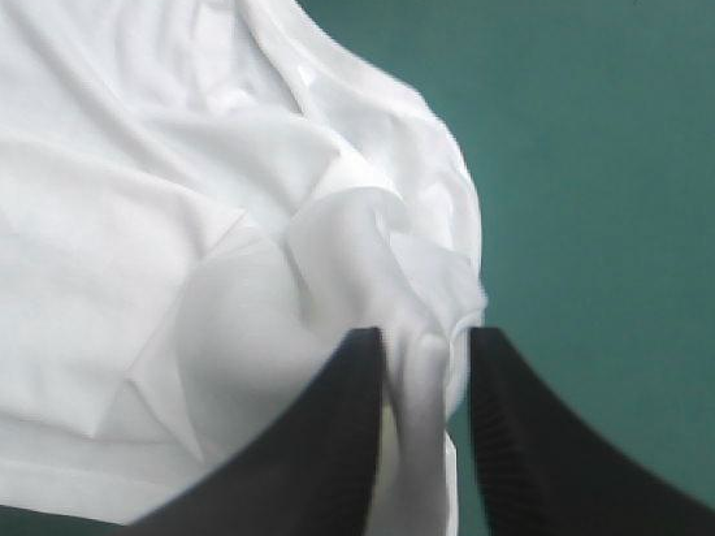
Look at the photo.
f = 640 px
What is the depth gap between the gripper fingertips and the white T-shirt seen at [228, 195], along the approach direction only, in cm? Digits only.
26.4

Which direction and how far sideways to align the fingertips with the white T-shirt, in cm?
left by 11.5

